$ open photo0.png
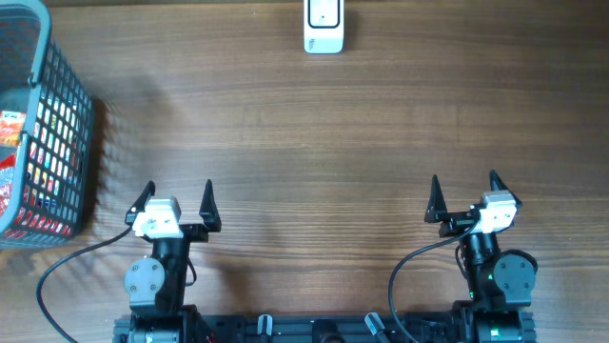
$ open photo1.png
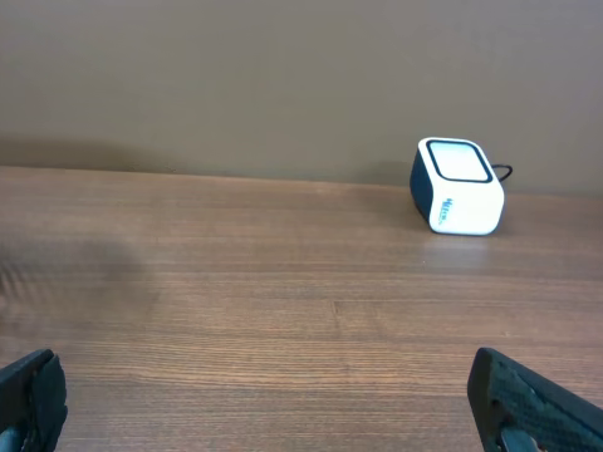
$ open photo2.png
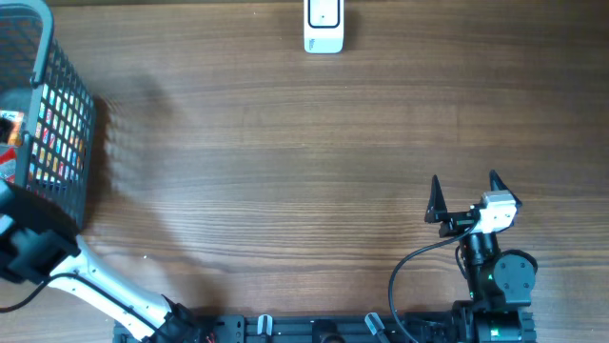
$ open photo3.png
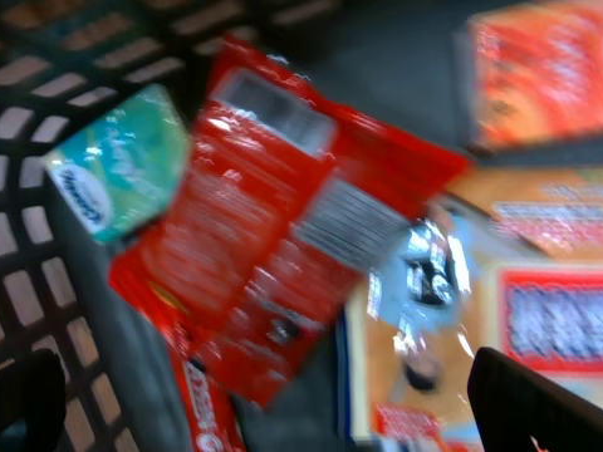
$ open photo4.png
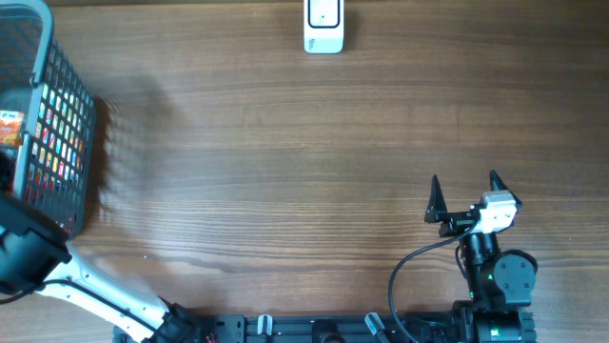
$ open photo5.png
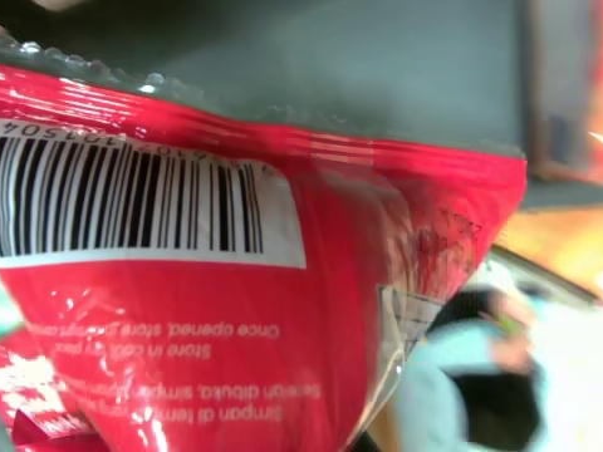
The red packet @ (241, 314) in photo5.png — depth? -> Somewhere near 6.0cm.
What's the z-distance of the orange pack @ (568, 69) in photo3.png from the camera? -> About 16.4cm from the camera.
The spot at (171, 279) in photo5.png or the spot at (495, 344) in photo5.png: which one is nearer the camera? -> Pretty sure it's the spot at (171, 279) in photo5.png.
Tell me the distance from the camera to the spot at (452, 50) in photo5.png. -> Roughly 10.9cm.
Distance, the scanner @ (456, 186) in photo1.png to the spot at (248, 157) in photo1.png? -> Best guess: 29.5cm.
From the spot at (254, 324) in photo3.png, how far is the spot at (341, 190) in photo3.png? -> It's about 7.3cm.
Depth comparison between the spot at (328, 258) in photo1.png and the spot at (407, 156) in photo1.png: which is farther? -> The spot at (407, 156) in photo1.png is further away.
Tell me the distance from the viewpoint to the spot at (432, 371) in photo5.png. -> Around 10.9cm.
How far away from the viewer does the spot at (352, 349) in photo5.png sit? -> 6.6cm from the camera.
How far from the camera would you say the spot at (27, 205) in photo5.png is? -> I'd say 5.8cm.
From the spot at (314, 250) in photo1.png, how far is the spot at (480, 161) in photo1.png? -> About 25.8cm apart.
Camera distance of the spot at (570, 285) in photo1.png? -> Somewhere near 45.8cm.
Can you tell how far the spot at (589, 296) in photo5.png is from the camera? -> Estimated at 10.6cm.
